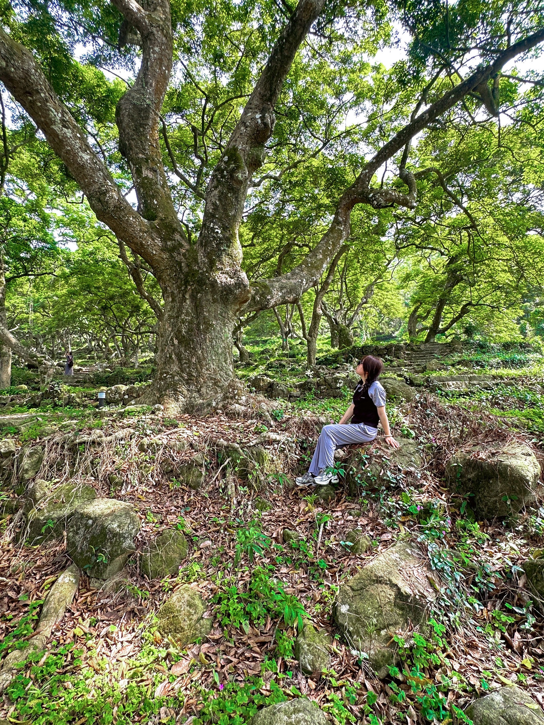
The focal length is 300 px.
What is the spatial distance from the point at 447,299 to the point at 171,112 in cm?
1408

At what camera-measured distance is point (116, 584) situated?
251 cm

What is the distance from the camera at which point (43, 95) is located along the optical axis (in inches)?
157

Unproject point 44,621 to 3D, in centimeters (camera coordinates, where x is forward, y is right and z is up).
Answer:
(224, -171, -194)

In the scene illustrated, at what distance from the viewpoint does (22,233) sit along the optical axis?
36.6 feet

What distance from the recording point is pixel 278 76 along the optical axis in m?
5.01

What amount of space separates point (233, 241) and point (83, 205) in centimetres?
1057

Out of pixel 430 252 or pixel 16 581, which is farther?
pixel 430 252

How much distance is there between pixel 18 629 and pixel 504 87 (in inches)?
411

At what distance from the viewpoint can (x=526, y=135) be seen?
710 centimetres

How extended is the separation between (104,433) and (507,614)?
403cm

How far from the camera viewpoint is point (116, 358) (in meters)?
26.7

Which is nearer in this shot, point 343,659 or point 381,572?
point 343,659

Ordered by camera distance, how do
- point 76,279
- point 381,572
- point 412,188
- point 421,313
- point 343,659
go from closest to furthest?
point 343,659
point 381,572
point 412,188
point 76,279
point 421,313

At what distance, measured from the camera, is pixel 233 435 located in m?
3.79

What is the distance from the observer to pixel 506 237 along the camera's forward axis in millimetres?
9430

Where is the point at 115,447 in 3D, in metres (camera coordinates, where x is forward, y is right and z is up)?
(3.36, -1.77, -0.96)

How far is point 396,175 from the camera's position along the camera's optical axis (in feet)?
27.2

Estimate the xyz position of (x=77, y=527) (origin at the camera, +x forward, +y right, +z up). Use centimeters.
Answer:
(270, -175, -149)

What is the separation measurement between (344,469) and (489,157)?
890cm

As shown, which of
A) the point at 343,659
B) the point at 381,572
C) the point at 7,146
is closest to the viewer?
the point at 343,659

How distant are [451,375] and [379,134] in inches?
275

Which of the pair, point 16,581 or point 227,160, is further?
point 227,160
